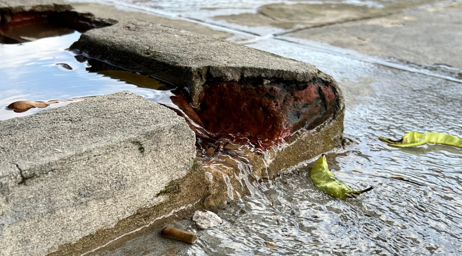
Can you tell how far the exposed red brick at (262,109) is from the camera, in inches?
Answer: 18.4 inches.
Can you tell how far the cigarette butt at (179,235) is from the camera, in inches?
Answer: 15.4 inches.
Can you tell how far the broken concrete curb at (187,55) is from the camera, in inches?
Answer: 18.9 inches.
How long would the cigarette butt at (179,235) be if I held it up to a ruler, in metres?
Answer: 0.022 metres.
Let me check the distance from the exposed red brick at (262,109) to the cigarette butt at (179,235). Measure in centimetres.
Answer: 12.1 centimetres.
